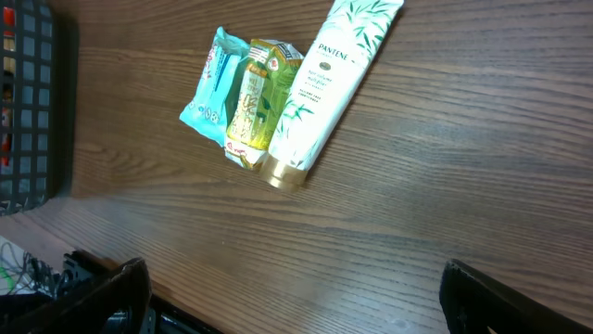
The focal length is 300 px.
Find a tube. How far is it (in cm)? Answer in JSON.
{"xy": [345, 47], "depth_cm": 29.0}
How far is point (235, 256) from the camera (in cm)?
39.1
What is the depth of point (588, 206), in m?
0.237
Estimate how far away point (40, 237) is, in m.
0.608
